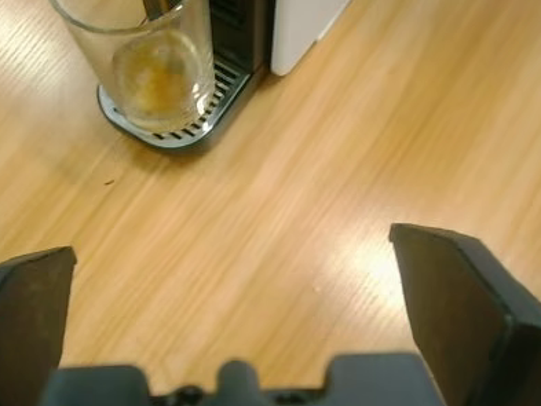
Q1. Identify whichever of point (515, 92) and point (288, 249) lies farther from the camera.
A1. Point (515, 92) is further away.

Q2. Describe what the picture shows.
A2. A clear glass stands on the slotted tray of a dark machine on a light wood surface, with a gripper's open dark jaws at the bottom of the view.

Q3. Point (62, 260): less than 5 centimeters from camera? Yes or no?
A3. No

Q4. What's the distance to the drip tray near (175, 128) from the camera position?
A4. 25.6 centimeters, roughly.

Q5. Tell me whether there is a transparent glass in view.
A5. Yes, there is a transparent glass near the top left.

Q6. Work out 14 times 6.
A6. It's 84.

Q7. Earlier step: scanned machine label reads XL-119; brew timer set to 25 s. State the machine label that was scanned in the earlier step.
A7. The scanned machine label was XL-119.

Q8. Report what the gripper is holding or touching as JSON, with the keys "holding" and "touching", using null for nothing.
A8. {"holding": null, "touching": null}

